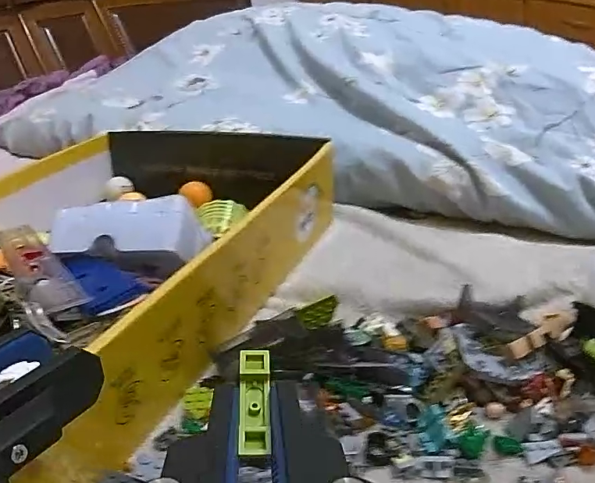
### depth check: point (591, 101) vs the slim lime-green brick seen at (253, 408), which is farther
It would be point (591, 101).

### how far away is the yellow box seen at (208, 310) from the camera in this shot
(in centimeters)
About 29.6 cm.

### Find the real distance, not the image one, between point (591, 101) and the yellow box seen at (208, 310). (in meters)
~0.530 m

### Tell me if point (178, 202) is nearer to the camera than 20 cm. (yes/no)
no

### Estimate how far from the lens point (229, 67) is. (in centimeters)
Roughly 81.9 cm from the viewpoint.

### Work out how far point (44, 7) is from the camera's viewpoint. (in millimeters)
The depth is 1060 mm.

